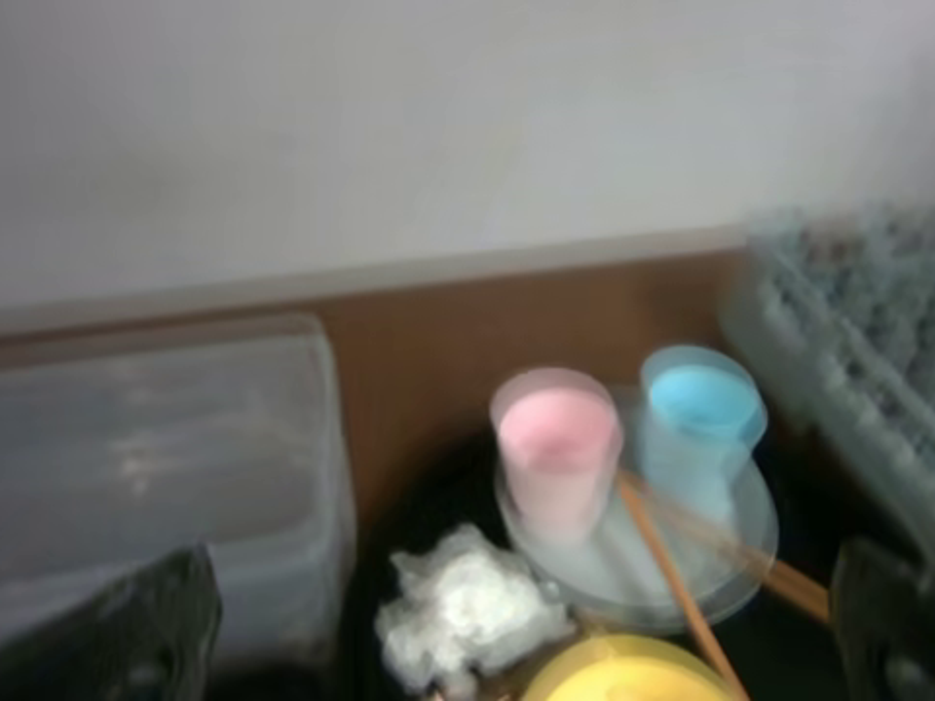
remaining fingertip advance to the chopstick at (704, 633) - 7.1 in
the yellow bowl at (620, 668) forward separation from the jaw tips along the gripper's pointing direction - 5.8 in
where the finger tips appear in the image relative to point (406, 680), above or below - above
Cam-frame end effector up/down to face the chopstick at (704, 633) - down
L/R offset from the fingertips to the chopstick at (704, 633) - right: 3.9 in
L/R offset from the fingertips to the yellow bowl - right: 1.8 in
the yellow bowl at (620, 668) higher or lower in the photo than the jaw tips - lower
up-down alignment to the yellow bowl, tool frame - down: 8.4 in
